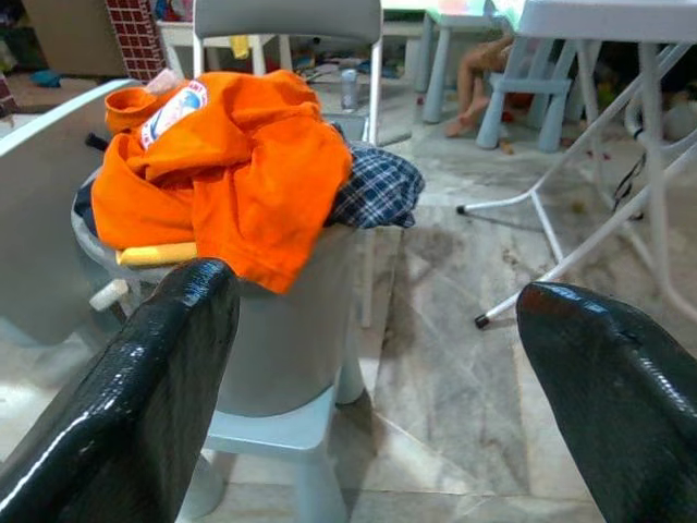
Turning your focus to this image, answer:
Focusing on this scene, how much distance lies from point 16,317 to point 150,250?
0.188 meters

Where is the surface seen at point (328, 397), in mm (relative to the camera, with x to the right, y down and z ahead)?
(-32, 202, 651)

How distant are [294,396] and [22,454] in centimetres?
58.2

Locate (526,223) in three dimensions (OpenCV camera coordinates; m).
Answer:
(0.589, -0.124, 1.462)

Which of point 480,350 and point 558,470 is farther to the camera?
point 480,350

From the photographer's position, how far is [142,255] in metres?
0.372

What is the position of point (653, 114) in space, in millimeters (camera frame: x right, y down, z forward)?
(579, -278, 829)

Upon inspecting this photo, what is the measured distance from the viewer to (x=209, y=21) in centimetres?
100.6

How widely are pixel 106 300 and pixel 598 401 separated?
0.436 metres

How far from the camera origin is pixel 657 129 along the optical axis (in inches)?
33.26

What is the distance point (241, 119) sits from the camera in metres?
0.376

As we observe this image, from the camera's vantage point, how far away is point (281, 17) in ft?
3.317

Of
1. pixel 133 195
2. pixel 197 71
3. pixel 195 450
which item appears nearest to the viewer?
pixel 195 450

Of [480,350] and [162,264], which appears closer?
[162,264]

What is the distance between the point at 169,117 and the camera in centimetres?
40.1

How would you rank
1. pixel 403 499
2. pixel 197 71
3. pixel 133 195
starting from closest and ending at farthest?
pixel 133 195, pixel 403 499, pixel 197 71

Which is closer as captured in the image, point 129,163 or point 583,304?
point 583,304

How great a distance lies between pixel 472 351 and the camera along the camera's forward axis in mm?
1067

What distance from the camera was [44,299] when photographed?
1.533 ft

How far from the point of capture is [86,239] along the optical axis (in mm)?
406

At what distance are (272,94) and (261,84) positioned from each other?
13 millimetres

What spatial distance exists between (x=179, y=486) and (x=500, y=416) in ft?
3.211

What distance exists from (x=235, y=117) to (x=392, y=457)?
739 mm
